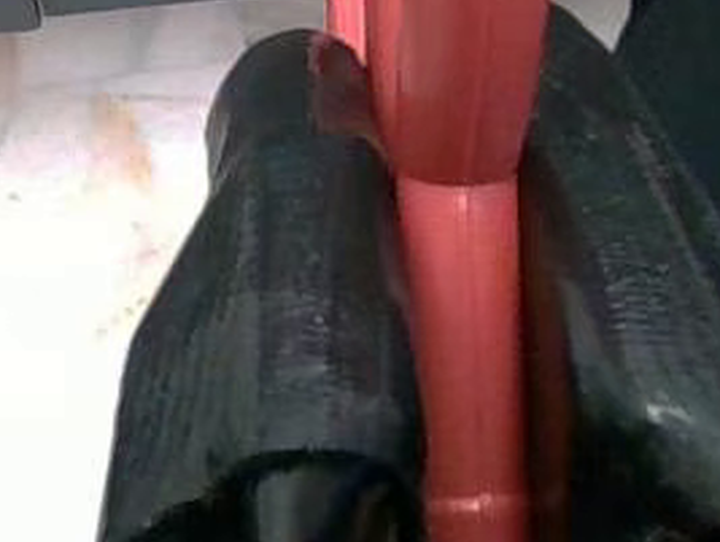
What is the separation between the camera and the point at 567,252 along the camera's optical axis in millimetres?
64

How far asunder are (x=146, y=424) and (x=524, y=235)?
0.085 feet

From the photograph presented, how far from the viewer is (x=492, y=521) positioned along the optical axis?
0.229 ft

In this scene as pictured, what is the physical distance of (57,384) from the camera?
2.868 feet

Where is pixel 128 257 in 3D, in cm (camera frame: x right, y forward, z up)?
(-20.2, 93.7, 1.2)

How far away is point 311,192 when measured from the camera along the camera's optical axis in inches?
2.57

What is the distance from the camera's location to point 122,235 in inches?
37.32

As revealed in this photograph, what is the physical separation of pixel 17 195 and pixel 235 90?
94.1 cm

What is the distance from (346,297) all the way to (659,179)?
0.071 ft

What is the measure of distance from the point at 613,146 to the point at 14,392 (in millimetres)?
857

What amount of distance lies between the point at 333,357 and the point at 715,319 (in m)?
0.021

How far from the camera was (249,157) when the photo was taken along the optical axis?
69 millimetres

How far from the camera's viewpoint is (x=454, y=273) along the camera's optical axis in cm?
6.8

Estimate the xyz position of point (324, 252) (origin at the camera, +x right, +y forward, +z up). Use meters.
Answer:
(-0.002, 0.062, 0.001)

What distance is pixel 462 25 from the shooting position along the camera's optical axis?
0.062 meters

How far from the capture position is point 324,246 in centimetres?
6.2

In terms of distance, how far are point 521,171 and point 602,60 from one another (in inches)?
0.50

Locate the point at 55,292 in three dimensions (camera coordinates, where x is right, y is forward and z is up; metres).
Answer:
(-0.260, 0.916, -0.019)
